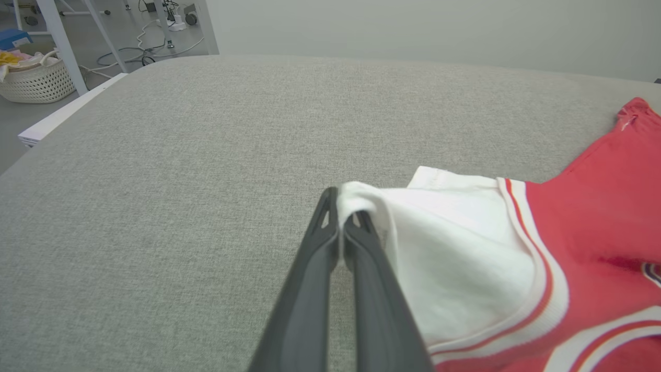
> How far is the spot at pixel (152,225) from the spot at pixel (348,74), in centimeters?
27.5cm.
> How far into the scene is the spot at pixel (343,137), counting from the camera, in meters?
0.239m.
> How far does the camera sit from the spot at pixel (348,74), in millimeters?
329mm.
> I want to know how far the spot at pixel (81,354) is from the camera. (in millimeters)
133mm.
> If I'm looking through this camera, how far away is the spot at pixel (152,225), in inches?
7.0in.
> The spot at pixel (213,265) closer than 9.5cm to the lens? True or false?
False.
